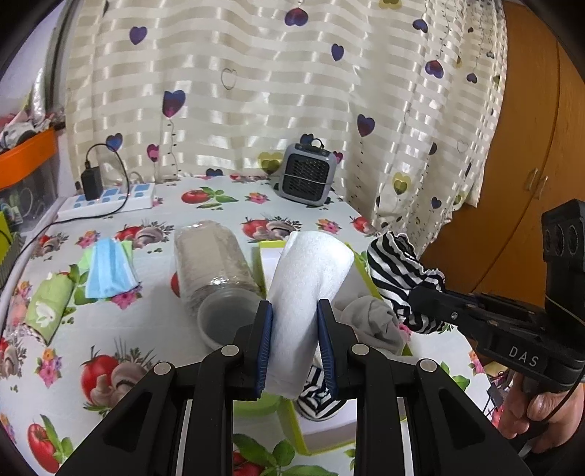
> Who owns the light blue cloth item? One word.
Unknown
> whats closer to the camera the point at (311,286) or the blue face mask at (109,273)
point at (311,286)
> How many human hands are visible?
One hand is partly visible, at the right edge.
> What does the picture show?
A black gripper reaches over a table with a fruit-and-flower patterned cover, holding a white object above a green and white container, with cloths, a grey cylindrical object and a small speaker-like box nearby.
